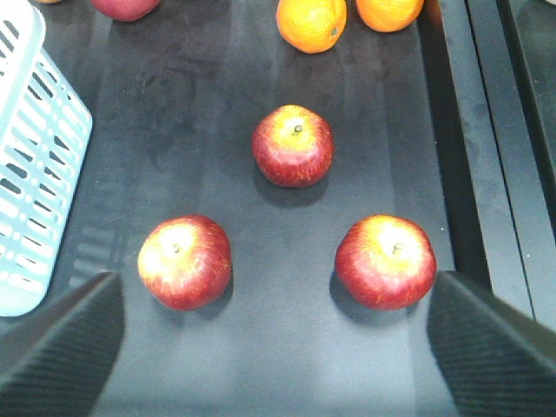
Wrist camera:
Operator: How far in the gripper's pointing direction does the dark red apple at <385, 255> lie beyond the fingertips? (in centimeters) Digits only.
Robot: 18.4
Operator: Side offset from my fingertips to the dark red apple at <385, 255>? (in centimeters) Digits only. Use signs: + is right.
Robot: +8.3
